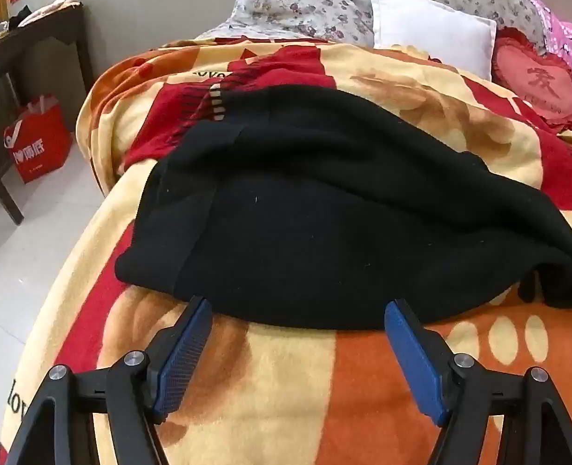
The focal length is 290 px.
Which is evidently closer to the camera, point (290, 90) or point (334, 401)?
point (334, 401)

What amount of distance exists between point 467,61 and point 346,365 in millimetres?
807

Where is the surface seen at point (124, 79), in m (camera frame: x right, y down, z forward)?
(-0.287, -0.267, 0.392)

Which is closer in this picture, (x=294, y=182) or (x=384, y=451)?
(x=384, y=451)

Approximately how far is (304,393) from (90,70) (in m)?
1.798

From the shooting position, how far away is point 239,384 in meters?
0.147

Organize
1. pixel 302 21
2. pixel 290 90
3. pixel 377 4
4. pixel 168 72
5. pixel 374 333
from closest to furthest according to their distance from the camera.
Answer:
pixel 374 333
pixel 290 90
pixel 168 72
pixel 377 4
pixel 302 21

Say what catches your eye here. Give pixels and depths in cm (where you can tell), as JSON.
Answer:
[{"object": "red heart cushion", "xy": [538, 81]}, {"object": "red bag", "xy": [38, 144]}, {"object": "white pillow", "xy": [431, 26], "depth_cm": 54.7}, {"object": "bed blanket", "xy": [291, 393], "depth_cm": 14.4}]

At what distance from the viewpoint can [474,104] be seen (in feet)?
1.093

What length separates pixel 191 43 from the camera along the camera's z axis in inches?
20.69

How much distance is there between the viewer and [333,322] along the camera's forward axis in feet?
0.538

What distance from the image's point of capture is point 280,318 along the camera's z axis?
0.537 ft

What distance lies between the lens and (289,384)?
148 millimetres

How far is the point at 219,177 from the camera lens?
9.03 inches

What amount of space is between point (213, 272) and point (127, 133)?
32.0 centimetres

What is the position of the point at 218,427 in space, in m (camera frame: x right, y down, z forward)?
(-0.039, 0.109, 0.130)

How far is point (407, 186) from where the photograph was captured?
209 millimetres

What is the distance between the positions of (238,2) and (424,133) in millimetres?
887
